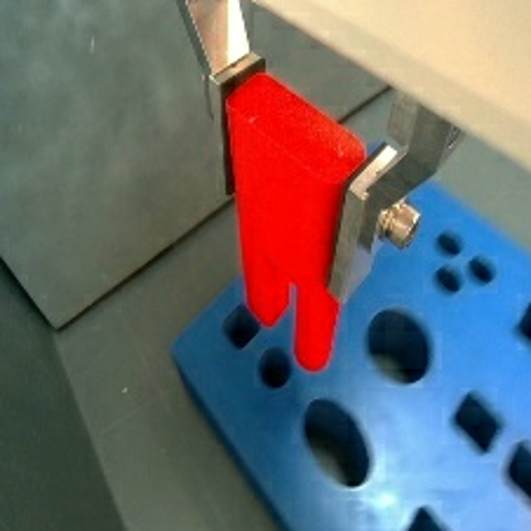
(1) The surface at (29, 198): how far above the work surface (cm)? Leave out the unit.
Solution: 6.5
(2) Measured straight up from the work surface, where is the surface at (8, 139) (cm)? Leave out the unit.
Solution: 9.1
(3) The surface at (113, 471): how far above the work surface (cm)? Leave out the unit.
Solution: 0.0
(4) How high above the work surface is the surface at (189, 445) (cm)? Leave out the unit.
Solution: 0.0
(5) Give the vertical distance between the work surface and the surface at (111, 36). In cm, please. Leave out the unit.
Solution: 11.2
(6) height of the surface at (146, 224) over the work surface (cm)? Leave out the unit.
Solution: 2.2
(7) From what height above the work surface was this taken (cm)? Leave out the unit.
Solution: 26.3
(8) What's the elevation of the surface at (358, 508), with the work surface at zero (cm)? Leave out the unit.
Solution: 4.7
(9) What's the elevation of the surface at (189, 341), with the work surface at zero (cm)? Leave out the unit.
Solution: 4.7
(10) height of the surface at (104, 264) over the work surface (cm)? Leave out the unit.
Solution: 1.8
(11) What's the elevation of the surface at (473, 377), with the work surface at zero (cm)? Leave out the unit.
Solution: 4.7
